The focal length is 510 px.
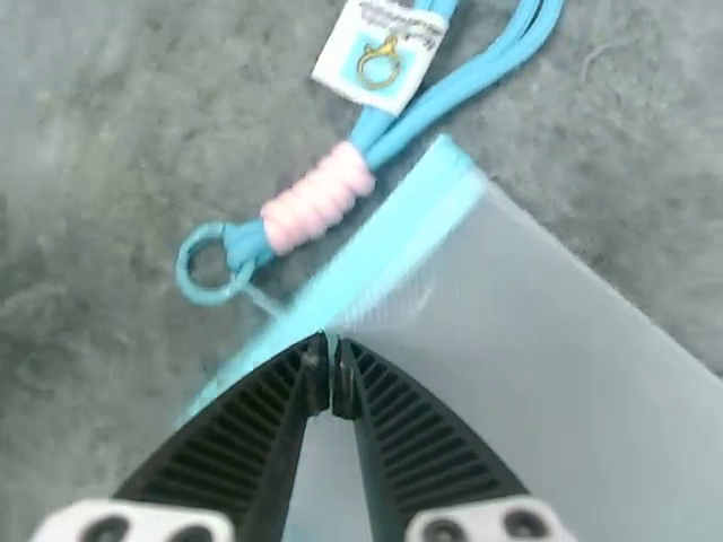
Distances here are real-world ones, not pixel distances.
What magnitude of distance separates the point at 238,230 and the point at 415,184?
49mm

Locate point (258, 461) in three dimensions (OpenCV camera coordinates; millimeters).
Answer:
(-20, 33, 88)

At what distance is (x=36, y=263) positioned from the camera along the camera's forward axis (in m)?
0.136

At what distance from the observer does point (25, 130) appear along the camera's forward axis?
0.136 meters

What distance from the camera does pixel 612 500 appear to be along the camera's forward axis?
0.527 feet

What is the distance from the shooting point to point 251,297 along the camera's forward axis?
144mm

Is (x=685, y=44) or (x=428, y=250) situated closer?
(x=428, y=250)

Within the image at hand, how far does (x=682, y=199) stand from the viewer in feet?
0.542

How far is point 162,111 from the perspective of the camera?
141 mm

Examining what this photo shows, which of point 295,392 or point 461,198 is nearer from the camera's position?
point 295,392

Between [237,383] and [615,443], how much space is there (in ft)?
0.400

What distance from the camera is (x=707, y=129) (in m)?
0.167

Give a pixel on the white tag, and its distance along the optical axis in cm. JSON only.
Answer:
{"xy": [376, 42], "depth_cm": 14.2}

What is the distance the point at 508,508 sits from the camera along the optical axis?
0.076 m

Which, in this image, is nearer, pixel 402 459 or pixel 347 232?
pixel 402 459

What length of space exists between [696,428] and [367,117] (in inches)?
5.68

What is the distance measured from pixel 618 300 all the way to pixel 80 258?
0.521 feet

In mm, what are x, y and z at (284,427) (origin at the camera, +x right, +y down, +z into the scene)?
(-17, 30, 98)
